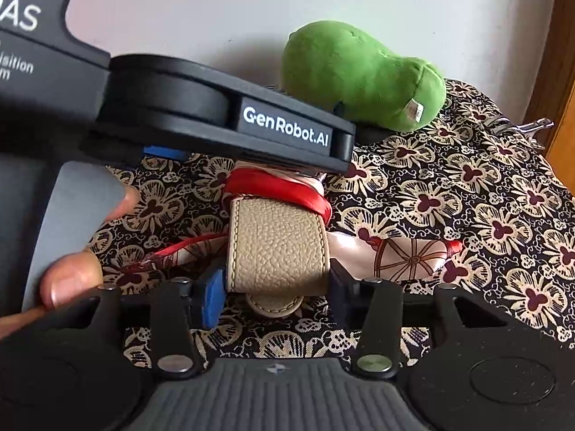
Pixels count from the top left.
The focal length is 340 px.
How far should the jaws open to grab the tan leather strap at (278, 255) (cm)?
3.9
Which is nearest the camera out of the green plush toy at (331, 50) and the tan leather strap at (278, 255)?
tan leather strap
